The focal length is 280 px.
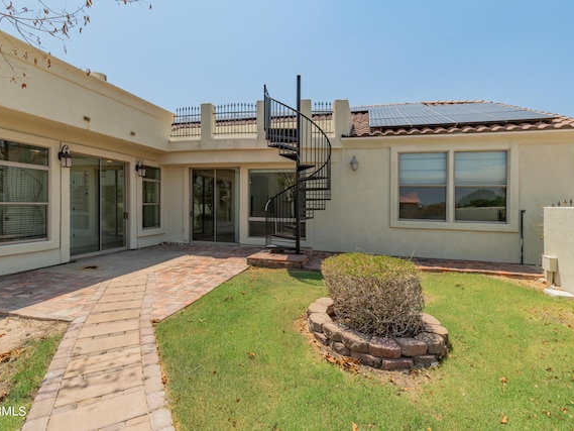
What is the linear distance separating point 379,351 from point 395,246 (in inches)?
214

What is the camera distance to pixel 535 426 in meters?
2.01

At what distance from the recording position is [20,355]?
107 inches

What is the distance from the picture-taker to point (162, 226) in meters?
9.62

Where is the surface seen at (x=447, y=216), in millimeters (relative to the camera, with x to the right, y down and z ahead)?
(4093, 24, 7412)

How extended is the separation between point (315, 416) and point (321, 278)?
145 inches

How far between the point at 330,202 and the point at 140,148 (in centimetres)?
591

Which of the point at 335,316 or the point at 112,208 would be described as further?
the point at 112,208

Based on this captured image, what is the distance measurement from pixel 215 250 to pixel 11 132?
17.1 feet

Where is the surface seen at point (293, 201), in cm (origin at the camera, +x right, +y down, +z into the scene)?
(16, -40, 798)

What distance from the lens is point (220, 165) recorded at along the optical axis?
356 inches

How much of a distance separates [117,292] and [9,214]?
10.7 ft

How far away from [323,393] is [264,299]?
2259mm

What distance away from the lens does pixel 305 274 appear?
600 centimetres

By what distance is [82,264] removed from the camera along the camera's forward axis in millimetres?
6492

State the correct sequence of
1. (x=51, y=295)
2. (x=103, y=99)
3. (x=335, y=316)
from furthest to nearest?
(x=103, y=99)
(x=51, y=295)
(x=335, y=316)

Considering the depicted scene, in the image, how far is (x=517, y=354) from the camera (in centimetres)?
295

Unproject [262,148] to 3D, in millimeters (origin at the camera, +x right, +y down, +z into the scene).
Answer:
(-722, -1968, 8345)

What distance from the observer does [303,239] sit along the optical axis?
8.50 metres

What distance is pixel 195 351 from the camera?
284 centimetres

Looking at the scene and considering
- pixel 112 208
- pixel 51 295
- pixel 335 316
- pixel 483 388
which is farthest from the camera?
pixel 112 208

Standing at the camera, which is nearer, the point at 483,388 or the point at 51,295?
the point at 483,388
